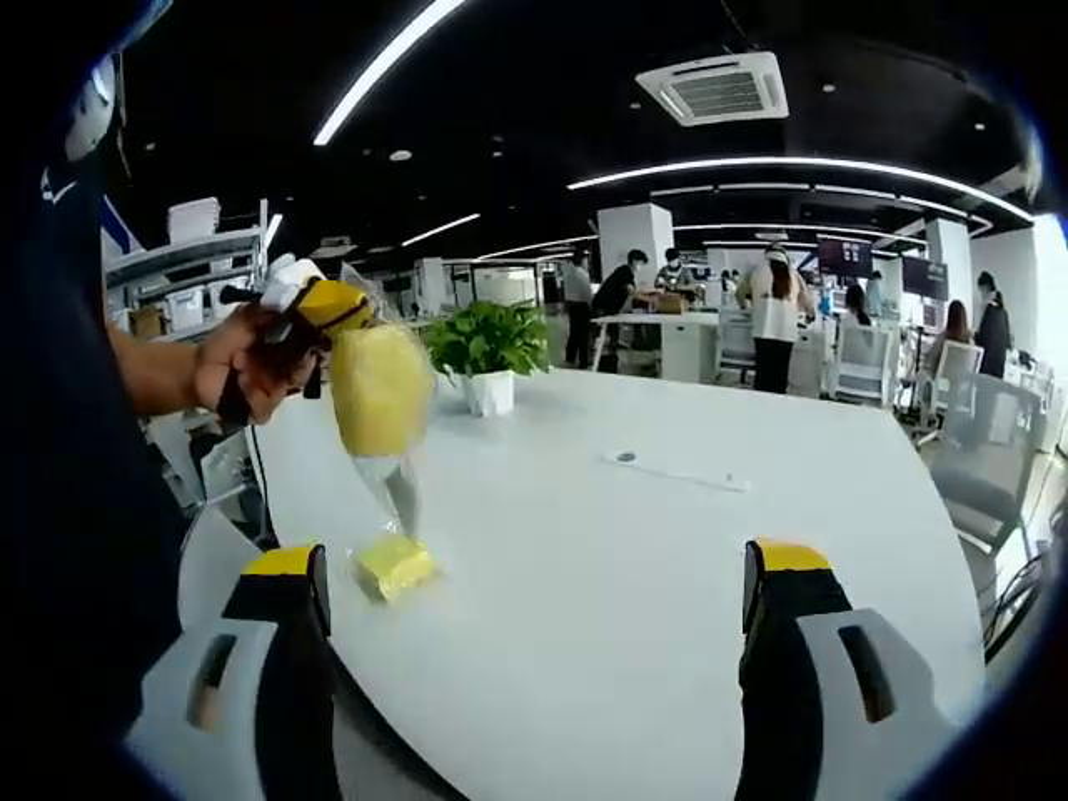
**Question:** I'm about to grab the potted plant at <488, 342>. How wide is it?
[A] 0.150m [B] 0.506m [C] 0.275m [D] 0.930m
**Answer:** C

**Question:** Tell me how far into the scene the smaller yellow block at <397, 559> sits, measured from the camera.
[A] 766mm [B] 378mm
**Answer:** B

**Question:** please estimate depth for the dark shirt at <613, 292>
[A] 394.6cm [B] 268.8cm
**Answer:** A

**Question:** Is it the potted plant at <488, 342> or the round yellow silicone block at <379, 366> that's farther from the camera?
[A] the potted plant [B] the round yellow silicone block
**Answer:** A

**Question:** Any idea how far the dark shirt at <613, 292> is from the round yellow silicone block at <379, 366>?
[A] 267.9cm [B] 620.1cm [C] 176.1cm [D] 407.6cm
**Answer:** D

